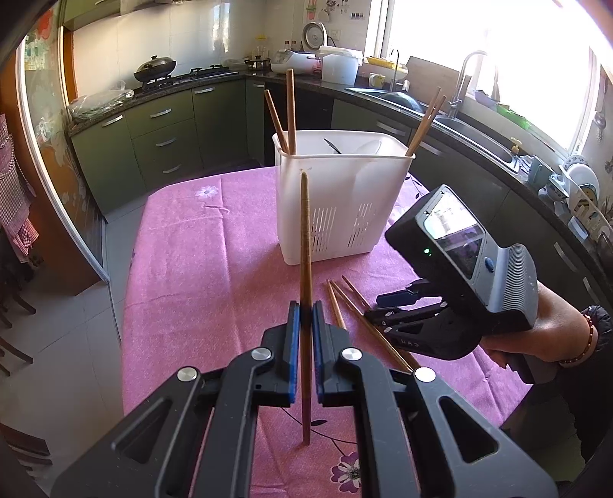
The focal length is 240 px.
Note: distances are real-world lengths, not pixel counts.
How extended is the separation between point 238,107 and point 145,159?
769mm

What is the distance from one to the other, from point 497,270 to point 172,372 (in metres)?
0.313

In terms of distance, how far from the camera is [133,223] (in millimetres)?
1335

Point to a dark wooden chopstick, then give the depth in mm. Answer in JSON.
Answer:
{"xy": [305, 238], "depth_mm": 144}

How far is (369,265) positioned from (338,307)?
0.274 feet

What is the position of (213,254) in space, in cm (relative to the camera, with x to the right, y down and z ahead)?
(-12.5, 0.5, 31.2)

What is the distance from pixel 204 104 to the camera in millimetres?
1283

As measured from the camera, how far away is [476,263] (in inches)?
4.97

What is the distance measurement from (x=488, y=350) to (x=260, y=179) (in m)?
0.445

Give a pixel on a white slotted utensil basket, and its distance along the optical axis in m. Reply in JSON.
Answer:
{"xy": [345, 215], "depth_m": 0.257}

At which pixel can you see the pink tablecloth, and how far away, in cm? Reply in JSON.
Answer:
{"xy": [192, 268], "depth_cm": 29.2}

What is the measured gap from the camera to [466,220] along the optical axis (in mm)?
151

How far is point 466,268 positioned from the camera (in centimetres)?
12.1

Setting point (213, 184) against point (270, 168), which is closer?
point (213, 184)

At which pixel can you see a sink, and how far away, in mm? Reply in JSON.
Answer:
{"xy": [479, 134], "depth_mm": 791}

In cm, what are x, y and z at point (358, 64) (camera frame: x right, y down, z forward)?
(29.8, -102.4, 97.4)

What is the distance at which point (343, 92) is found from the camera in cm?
83.3

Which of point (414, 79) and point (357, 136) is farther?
point (414, 79)

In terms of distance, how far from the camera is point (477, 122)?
836 millimetres

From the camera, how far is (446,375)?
0.215 m

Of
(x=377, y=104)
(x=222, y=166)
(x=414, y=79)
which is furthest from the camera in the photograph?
(x=222, y=166)
